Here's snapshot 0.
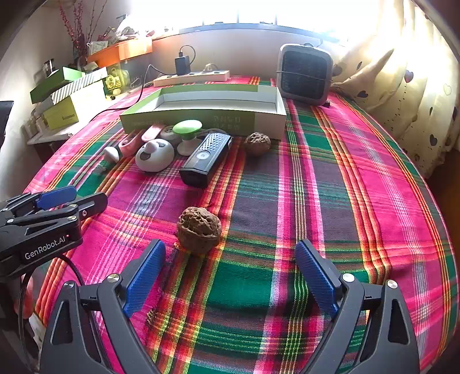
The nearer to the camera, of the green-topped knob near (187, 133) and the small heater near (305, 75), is the green-topped knob.
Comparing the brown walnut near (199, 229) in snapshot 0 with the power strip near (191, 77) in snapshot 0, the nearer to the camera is the brown walnut.
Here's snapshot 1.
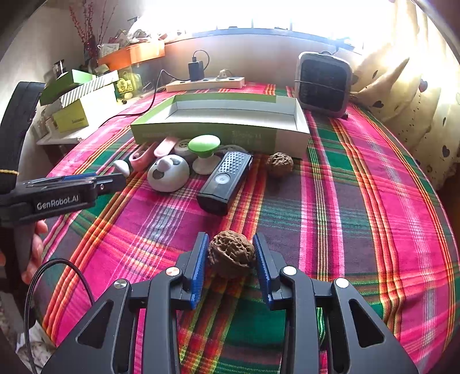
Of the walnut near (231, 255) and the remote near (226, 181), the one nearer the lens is the walnut.
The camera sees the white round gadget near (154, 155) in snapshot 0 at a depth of 0.169 metres.
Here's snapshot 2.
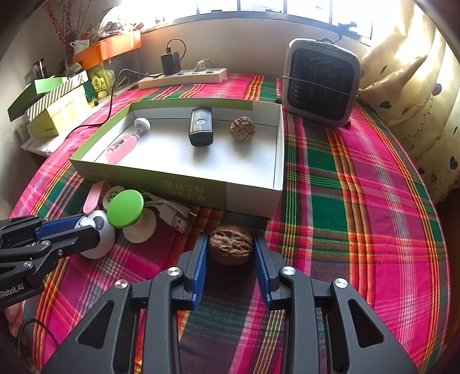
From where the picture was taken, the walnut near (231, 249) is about 0.102 metres away.
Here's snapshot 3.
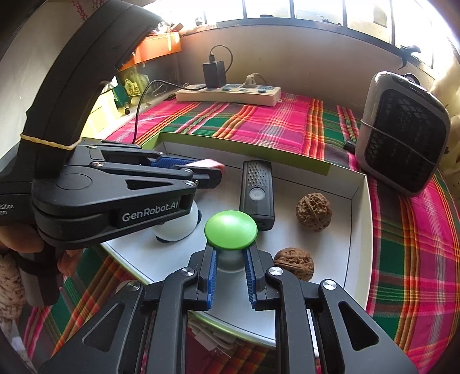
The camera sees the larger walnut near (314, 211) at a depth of 0.119 metres.
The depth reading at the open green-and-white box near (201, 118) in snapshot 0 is 0.204 metres.
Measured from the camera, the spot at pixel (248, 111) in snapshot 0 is 0.188 metres away.
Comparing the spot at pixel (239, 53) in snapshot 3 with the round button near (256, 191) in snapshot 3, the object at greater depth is the spot at pixel (239, 53) in snapshot 3.
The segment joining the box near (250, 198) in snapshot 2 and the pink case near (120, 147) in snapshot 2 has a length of 0.172 metres.
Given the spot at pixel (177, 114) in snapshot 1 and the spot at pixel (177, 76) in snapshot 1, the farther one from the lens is the spot at pixel (177, 76) in snapshot 1.
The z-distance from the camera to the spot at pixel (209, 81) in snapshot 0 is 0.463 metres.
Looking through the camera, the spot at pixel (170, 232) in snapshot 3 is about 0.133 metres away.
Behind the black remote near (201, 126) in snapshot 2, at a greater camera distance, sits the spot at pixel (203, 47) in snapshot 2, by 0.241 metres.
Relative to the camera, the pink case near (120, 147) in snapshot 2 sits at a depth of 0.185 metres.
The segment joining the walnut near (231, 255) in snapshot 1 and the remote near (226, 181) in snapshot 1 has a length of 0.065 metres.
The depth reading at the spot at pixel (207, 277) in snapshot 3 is 0.076 metres.
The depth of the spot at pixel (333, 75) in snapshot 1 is 0.237 metres.
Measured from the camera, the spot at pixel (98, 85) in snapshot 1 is 0.358 metres away.
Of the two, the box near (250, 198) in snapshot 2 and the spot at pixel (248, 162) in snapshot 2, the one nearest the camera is the box near (250, 198) in snapshot 2.
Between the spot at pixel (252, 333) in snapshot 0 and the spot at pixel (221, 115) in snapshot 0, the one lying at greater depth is the spot at pixel (221, 115) in snapshot 0.
